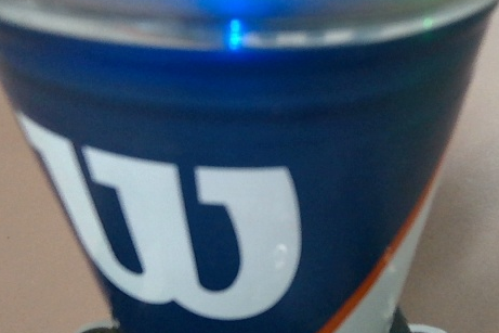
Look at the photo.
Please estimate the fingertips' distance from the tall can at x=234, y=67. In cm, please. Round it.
13
